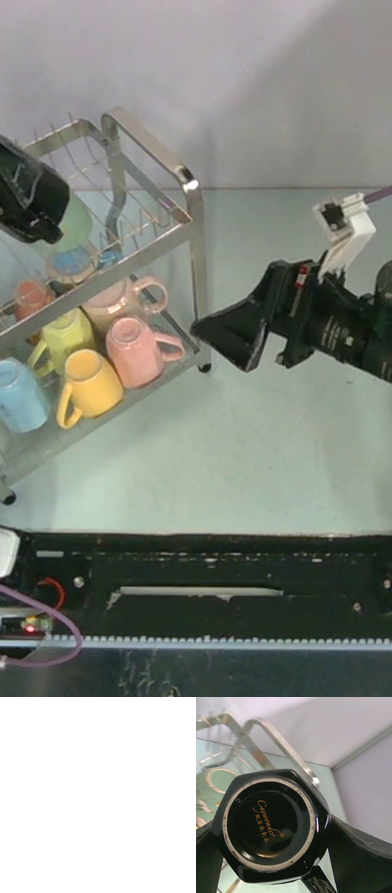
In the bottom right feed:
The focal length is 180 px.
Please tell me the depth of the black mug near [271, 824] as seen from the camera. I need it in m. 0.098 m
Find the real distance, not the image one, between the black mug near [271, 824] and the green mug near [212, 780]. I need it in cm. 17.4 cm
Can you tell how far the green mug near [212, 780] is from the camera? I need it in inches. 9.3 in
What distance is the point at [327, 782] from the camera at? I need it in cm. 107.2 cm
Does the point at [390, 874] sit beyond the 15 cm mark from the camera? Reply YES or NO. NO
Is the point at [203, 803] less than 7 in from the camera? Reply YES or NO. NO
